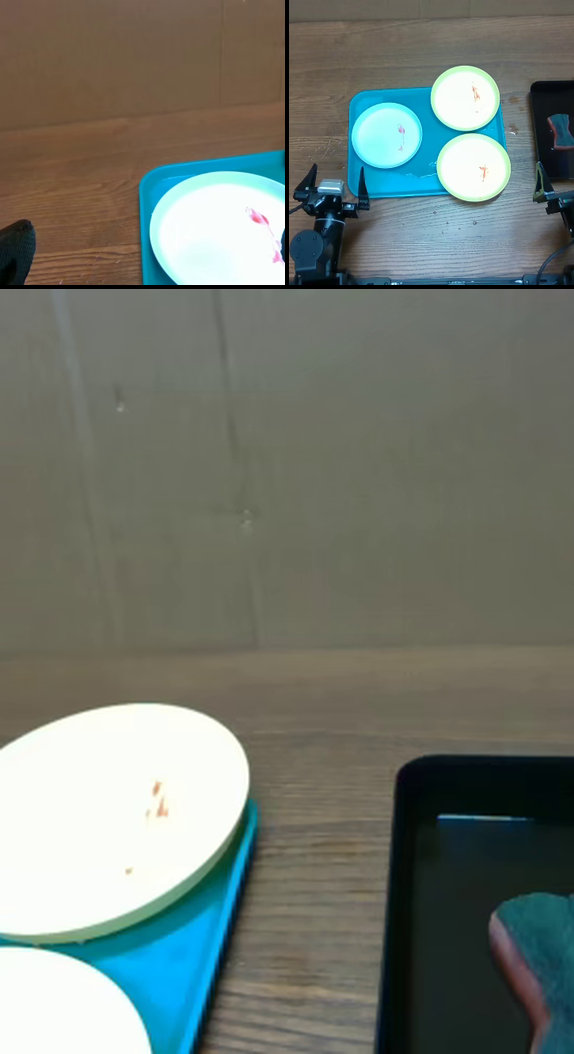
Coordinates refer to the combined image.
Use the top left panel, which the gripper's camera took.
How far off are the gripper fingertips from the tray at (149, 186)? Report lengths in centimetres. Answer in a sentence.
The gap from the gripper tips to the tray at (149, 186) is around 27.7 centimetres.
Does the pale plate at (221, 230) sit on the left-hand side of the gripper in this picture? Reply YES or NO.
NO
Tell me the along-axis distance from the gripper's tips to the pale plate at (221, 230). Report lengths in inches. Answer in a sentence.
For the fingertips to be even with the pale plate at (221, 230), the arm must advance 5.8 inches.
